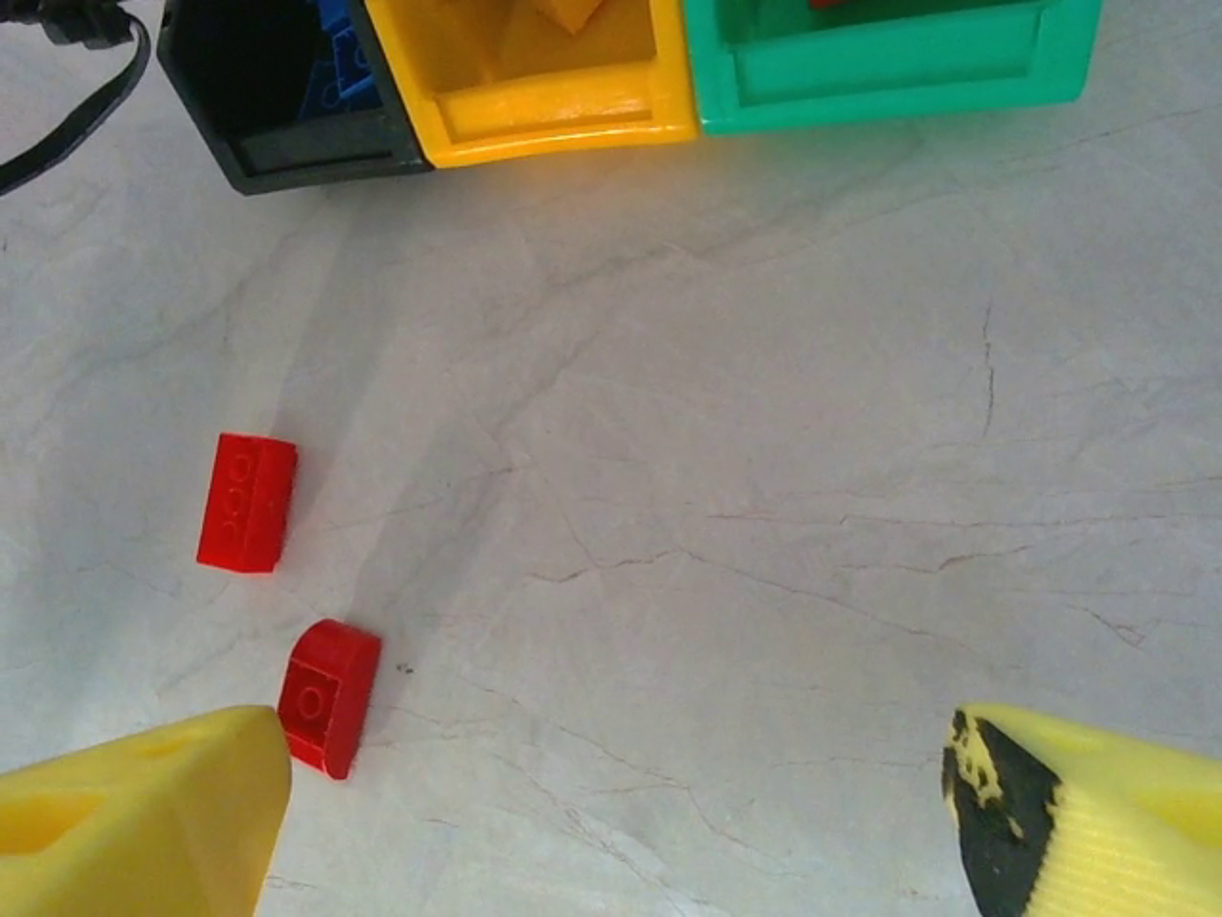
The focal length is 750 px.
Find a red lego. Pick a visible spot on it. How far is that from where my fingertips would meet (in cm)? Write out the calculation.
Where the fingertips would meet: pixel (614, 744), depth ~ 9.3 cm
Red lego: pixel (252, 472), depth ~ 35.2 cm
Forward = object depth - fingertip depth = 35.2 - 9.3 = 25.9 cm
Right of the fingertips ~ -16.6 cm
Down from the fingertips ~ -3.0 cm
Distance = sqrt(forward**2 + right**2 + down**2) = sqrt(25.9**2 + (-16.6)**2 + (-3.0)**2) = 30.9 cm
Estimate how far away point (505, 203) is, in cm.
34.1
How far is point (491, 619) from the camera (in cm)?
31.4
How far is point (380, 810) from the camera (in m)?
0.323
